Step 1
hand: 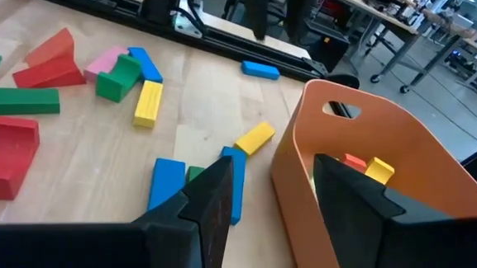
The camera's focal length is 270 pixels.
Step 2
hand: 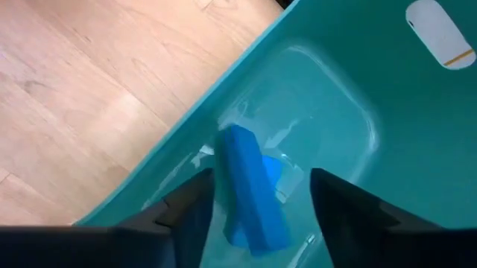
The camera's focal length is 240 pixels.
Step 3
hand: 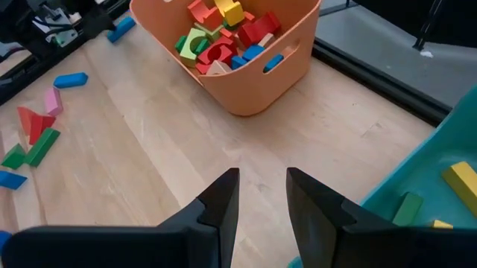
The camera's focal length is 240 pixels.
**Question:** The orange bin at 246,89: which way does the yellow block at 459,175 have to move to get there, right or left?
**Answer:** Left

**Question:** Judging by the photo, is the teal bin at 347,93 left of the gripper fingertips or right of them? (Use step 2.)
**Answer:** Right

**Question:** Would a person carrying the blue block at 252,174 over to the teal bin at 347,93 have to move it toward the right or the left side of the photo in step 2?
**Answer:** Right

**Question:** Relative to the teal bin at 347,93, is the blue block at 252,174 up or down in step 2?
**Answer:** Down

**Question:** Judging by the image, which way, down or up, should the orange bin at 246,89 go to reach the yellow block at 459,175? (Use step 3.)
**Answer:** Down

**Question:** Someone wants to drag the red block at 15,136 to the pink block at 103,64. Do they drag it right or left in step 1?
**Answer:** Right

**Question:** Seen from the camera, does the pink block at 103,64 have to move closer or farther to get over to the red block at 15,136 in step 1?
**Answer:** Closer

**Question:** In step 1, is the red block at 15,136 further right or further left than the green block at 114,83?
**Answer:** Left

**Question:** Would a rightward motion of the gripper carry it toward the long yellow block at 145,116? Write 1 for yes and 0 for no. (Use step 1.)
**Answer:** 0

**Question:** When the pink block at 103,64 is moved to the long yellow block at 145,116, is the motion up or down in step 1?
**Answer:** Down

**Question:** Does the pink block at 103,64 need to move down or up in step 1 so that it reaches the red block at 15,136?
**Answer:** Down

